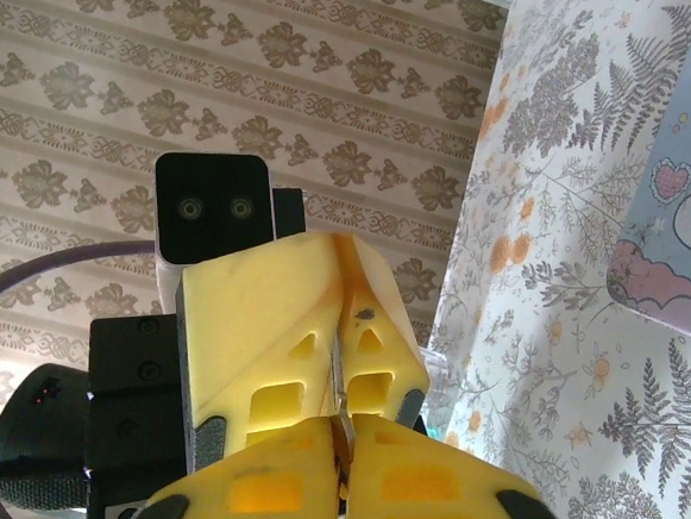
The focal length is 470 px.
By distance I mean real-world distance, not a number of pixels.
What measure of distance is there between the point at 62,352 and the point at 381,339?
2.250 feet

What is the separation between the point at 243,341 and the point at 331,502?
0.031 metres

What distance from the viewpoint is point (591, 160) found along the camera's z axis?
355 mm

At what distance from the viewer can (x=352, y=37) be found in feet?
2.256

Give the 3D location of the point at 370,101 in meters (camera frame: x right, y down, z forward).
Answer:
(0.037, -0.233, 0.690)

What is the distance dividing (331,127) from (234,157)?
1.753ft

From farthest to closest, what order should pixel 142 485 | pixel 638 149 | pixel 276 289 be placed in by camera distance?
pixel 638 149
pixel 142 485
pixel 276 289

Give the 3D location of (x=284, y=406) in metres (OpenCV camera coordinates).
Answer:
(-0.012, 0.030, 0.093)

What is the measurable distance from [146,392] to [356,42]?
0.665 metres

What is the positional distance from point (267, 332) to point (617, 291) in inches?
6.28

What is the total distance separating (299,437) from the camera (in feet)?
0.263

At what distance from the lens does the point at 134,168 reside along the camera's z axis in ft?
2.127

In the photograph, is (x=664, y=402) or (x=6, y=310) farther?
(x=6, y=310)

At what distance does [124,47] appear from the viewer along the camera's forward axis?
2.130 ft

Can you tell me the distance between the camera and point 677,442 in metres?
0.225

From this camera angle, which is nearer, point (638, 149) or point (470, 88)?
point (638, 149)

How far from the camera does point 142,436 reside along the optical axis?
12.9 centimetres

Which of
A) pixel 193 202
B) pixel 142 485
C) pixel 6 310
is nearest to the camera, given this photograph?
pixel 142 485

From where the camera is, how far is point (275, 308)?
0.082m

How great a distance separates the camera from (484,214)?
53.5 cm

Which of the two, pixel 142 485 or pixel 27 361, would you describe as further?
pixel 27 361

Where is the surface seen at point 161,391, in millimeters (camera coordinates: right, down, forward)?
(-54, 39, 134)

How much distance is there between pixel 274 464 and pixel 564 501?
0.288 metres
